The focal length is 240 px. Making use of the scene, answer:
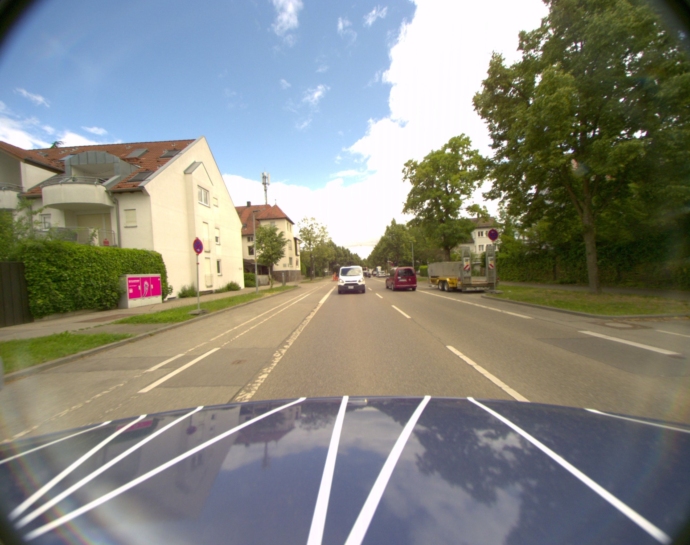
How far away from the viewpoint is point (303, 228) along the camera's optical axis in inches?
1653

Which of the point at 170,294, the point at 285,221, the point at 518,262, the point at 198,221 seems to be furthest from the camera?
the point at 285,221

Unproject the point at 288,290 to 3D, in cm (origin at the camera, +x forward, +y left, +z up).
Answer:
(2197, 524, -140)

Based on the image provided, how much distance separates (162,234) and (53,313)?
282 inches

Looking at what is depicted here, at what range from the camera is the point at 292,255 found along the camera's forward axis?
43083 mm

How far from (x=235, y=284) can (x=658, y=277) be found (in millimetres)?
26739

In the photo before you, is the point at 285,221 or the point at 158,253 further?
the point at 285,221

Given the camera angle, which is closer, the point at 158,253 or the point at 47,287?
the point at 47,287

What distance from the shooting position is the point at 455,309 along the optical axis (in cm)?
978

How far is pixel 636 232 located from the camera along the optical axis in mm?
10888

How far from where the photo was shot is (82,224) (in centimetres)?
1468

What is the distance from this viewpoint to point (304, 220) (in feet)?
145

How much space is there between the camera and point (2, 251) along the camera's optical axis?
350 inches

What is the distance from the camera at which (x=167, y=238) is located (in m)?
15.2

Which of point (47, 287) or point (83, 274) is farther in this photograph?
point (83, 274)

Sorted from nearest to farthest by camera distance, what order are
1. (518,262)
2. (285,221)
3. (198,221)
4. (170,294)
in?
(170,294)
(198,221)
(518,262)
(285,221)

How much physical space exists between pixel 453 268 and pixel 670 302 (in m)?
10.4

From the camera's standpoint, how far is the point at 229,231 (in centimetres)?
2284

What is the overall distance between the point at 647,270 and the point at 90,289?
23.8m

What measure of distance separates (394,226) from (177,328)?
45465mm

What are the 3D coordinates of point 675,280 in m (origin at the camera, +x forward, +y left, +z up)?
(9.87, -13.40, -0.23)

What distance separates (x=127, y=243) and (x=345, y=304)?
13.2 metres

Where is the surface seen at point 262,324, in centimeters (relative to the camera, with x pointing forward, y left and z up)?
(825, 286, -167)
